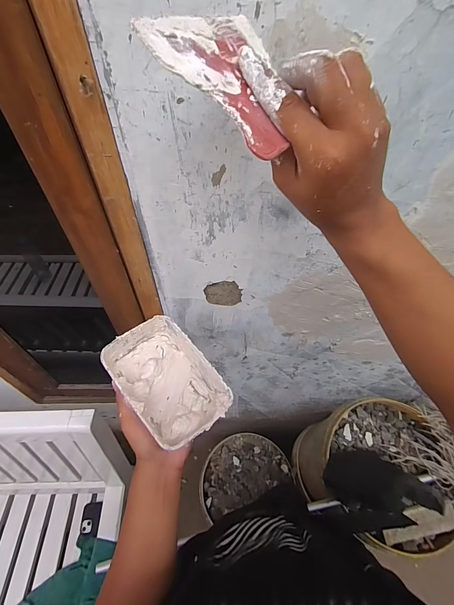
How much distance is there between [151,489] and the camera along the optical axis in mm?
388

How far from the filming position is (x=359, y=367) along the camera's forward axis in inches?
32.31

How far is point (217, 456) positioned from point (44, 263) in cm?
127.4

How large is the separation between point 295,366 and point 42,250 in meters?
1.406

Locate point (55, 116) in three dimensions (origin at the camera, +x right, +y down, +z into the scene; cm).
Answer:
(-18.2, -19.8, 30.3)

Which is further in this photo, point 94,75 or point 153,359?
point 153,359

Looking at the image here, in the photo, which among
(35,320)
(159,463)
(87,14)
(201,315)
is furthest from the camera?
(35,320)

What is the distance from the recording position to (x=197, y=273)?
1.657 ft

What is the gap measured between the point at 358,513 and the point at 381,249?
586mm

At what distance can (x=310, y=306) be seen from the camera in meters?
0.592

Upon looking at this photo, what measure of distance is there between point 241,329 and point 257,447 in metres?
0.624

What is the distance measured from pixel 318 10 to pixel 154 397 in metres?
0.455

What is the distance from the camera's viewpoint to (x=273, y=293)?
1.816ft

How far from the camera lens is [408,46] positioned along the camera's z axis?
266 millimetres

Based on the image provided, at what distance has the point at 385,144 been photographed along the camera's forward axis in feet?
0.734

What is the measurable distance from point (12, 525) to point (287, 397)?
0.940 m

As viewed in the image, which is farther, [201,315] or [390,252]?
[201,315]

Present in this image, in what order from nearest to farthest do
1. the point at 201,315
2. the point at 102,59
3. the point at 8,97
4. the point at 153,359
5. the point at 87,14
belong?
1. the point at 87,14
2. the point at 102,59
3. the point at 8,97
4. the point at 153,359
5. the point at 201,315

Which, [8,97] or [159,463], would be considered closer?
[8,97]

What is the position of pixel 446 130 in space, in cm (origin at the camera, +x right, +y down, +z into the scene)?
(23.7, -18.7, 33.0)

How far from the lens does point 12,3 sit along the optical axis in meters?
0.230

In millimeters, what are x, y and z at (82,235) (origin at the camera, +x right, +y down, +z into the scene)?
(-214, -100, 433)

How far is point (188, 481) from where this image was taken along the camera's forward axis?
4.537ft
